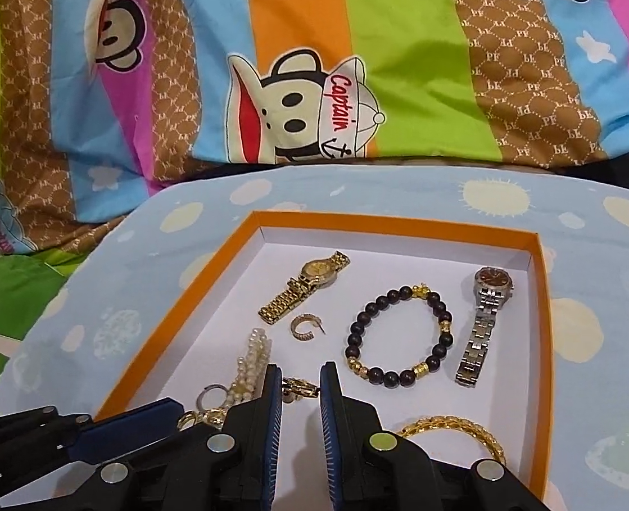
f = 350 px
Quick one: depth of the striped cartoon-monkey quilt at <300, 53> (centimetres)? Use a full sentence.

The distance from the camera to the striped cartoon-monkey quilt at <300, 53> is 40.9 cm.

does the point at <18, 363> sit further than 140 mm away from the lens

yes

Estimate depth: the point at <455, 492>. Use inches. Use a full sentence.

The point at <455, 492> has a depth from the camera of 2.4 in.

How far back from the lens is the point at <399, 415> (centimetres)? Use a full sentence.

The camera is separated from the point at <399, 415> by 15.0 cm.

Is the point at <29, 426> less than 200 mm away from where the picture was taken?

yes

